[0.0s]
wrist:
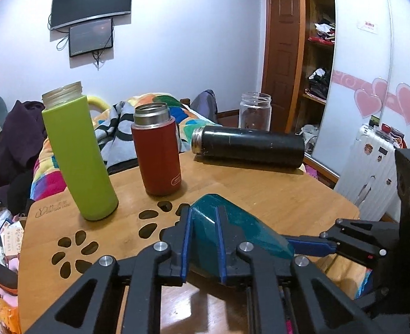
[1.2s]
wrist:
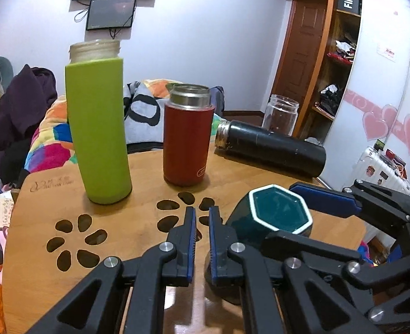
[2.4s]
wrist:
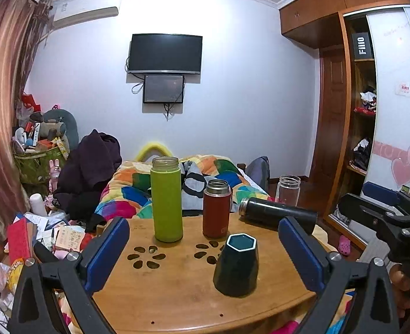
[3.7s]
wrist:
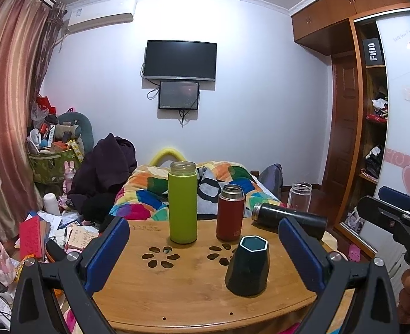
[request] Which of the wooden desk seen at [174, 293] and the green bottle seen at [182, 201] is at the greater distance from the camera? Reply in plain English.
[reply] My answer is the green bottle.
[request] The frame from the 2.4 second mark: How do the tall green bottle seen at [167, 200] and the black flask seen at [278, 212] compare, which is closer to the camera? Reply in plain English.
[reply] That's the tall green bottle.
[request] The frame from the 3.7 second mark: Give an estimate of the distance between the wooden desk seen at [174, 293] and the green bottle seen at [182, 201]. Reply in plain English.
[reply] About 7.3 inches.
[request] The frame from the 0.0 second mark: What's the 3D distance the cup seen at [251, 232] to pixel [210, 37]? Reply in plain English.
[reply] About 83.4 inches.
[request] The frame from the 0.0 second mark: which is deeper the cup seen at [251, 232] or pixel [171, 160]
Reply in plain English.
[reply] Pixel [171, 160] is deeper.
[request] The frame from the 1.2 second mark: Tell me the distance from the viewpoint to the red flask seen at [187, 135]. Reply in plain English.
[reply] Close to 8.0 inches.
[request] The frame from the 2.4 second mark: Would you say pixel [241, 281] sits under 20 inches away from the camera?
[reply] Yep.
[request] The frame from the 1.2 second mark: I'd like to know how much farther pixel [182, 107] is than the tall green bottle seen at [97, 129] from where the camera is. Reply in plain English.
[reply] By about 1.5 inches.
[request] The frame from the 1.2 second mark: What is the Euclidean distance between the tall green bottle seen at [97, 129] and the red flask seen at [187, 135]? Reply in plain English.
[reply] The distance is about 3.9 inches.
